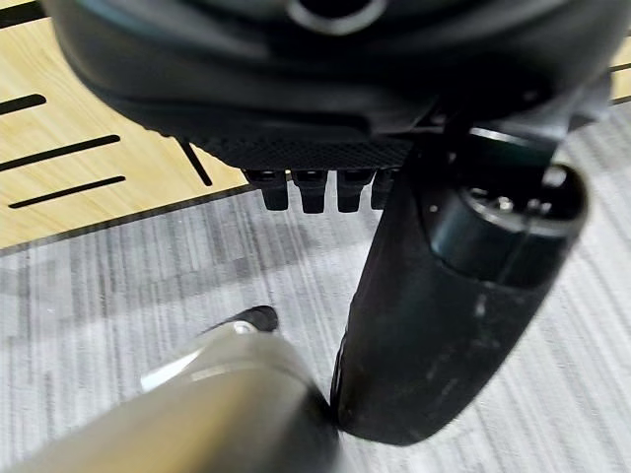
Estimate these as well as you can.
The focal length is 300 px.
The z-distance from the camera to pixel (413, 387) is 0.069 m.
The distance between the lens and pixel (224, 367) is 0.100 m.
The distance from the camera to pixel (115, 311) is 0.608 m.
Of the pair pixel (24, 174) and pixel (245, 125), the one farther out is pixel (24, 174).
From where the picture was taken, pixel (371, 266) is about 0.064 m away.
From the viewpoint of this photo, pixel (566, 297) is 0.637 m away.
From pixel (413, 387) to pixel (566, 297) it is 0.751 m.
